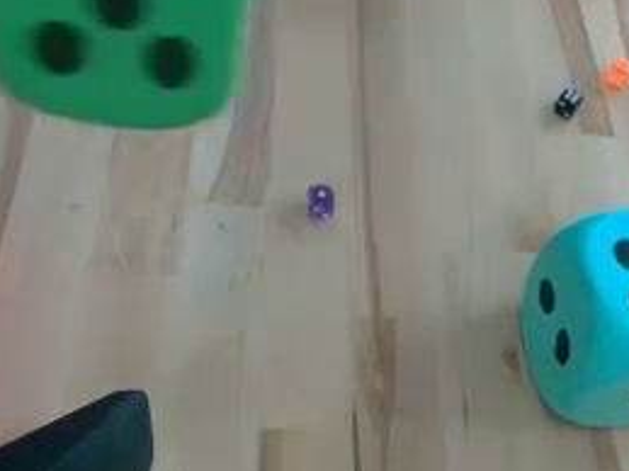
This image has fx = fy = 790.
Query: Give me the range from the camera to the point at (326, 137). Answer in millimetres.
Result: 471mm or so.
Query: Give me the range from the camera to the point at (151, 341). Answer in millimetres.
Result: 381mm or so.
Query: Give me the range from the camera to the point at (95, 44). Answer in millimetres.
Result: 258mm or so.
